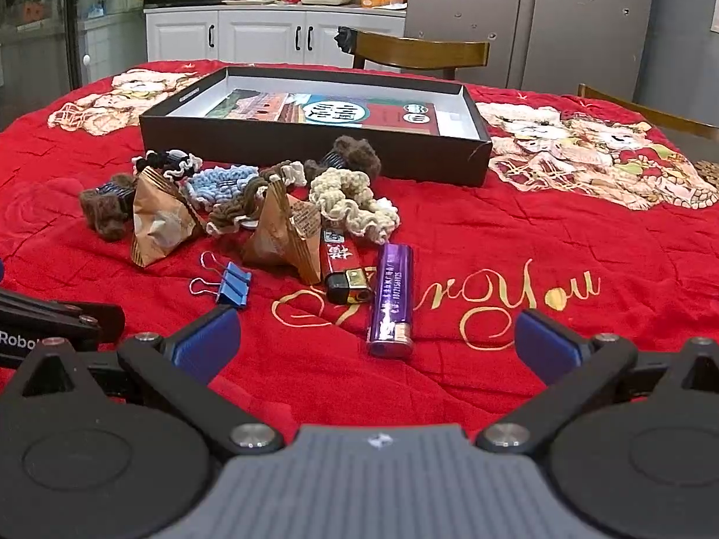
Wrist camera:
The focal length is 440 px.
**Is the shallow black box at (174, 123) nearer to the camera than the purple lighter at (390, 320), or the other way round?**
The purple lighter.

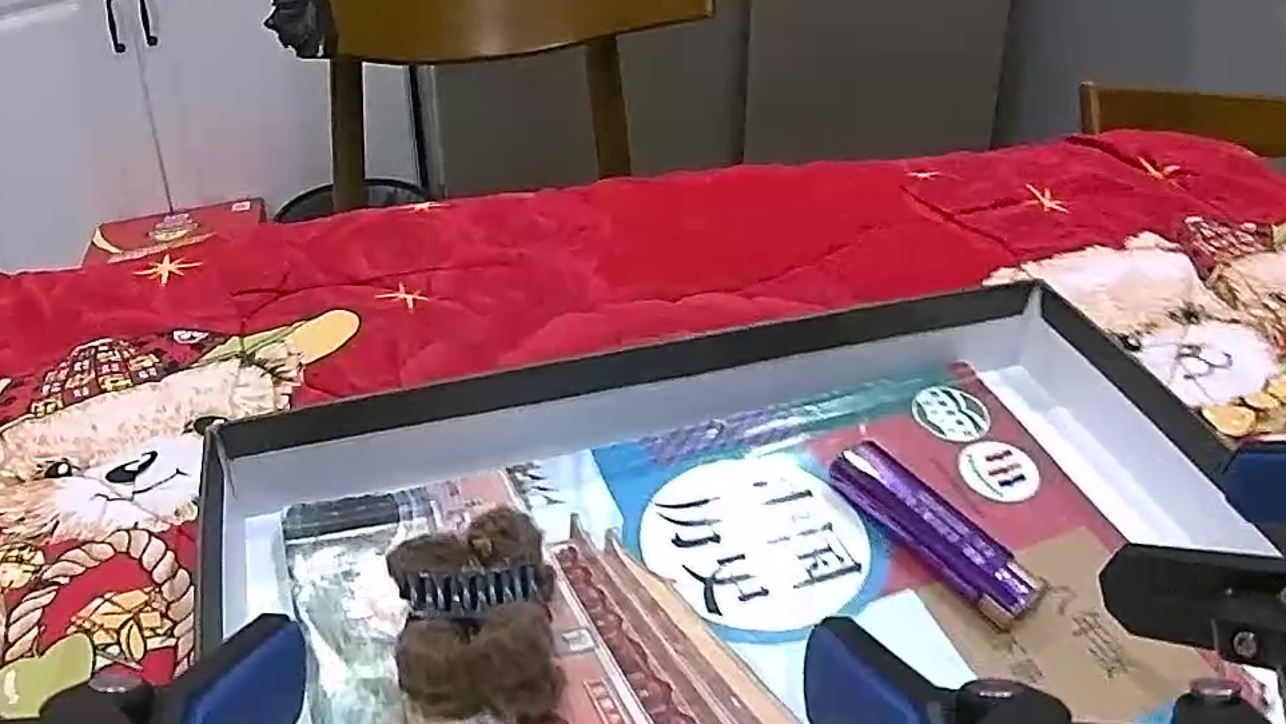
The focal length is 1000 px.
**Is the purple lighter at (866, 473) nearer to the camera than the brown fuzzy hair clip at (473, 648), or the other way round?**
The brown fuzzy hair clip.

